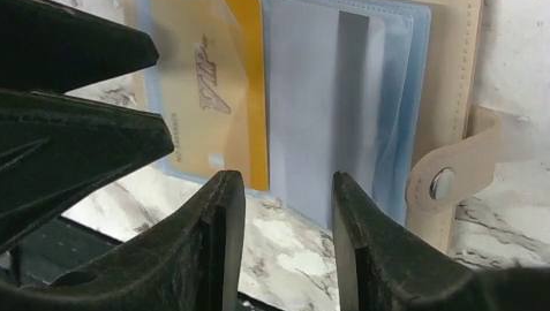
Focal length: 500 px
Question: The card holder at column 457, row 36 — depth?
(a) 29.9cm
(b) 15.6cm
Answer: b

Question: what is distance of the point at column 6, row 123 to the camera
(a) 45.6cm
(b) 7.4cm
(c) 13.5cm
(d) 24.9cm
Answer: c

Question: Can you tell me which is farther away, the point at column 96, row 306 or the point at column 340, row 146?
(a) the point at column 96, row 306
(b) the point at column 340, row 146
Answer: b

Question: How much more depth does the point at column 168, row 53 have than the point at column 505, row 181?
(a) 4.6cm
(b) 2.9cm
(c) 7.2cm
(d) 1.8cm
Answer: a

Question: What's the depth to the point at column 473, row 51?
(a) 33.5cm
(b) 15.6cm
Answer: b

Question: Say whether the point at column 164, row 93 is located less than 50cm from the camera that shot this.
(a) Yes
(b) No
Answer: a

Question: Measure the straight-line distance from the card holder at column 457, row 36 to the point at column 340, row 146.
(a) 17.8cm
(b) 10.2cm
(c) 3.3cm
(d) 5.8cm
Answer: d

